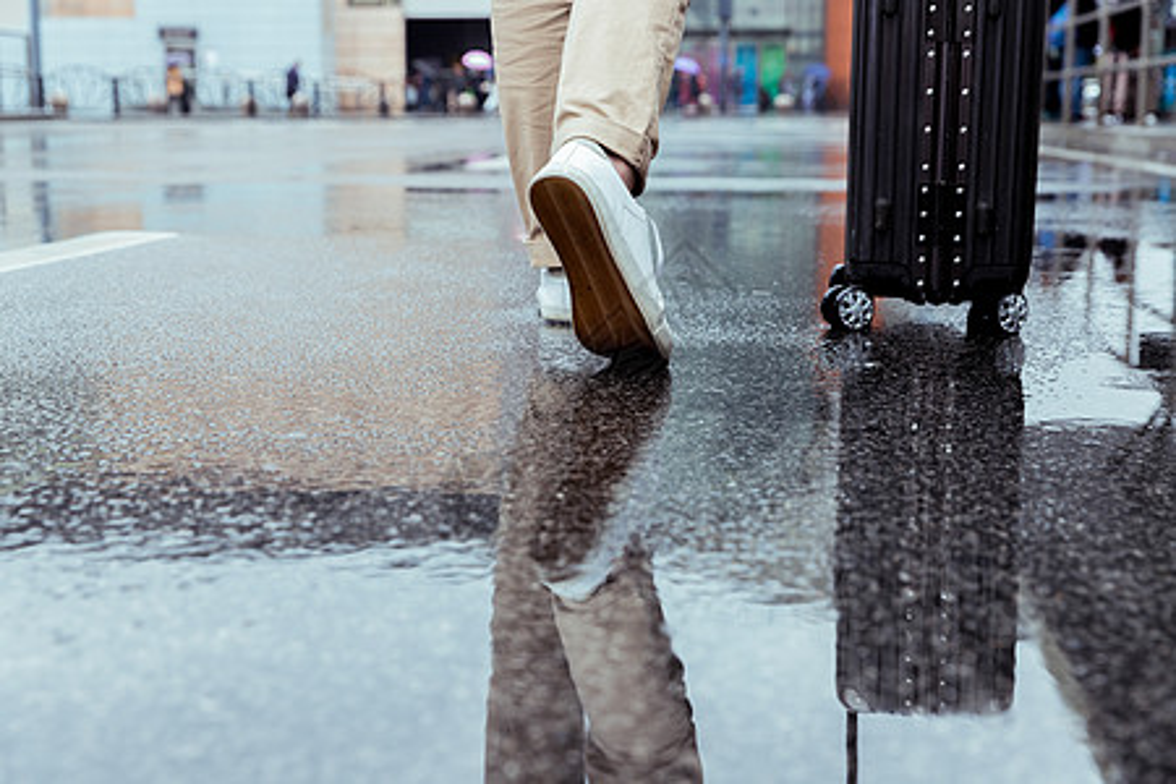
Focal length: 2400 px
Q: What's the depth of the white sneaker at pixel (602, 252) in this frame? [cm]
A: It's 296.8 cm away.
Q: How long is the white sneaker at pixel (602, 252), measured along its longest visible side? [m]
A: It measures roughly 0.267 m.
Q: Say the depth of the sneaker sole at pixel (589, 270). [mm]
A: 2993 mm, roughly.
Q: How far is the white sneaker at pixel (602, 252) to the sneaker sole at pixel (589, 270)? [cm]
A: Estimated: 3.7 cm.
